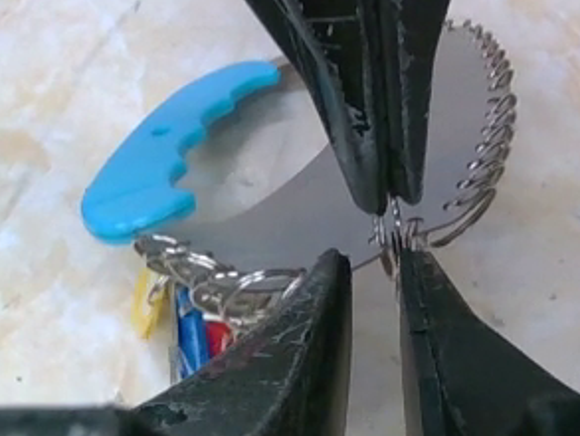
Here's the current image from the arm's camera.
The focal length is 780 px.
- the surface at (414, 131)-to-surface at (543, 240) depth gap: 133 mm
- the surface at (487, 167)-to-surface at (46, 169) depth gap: 99 mm
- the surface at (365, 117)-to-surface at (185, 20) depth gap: 177 mm
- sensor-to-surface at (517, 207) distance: 279 mm
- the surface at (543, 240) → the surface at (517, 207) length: 16 mm
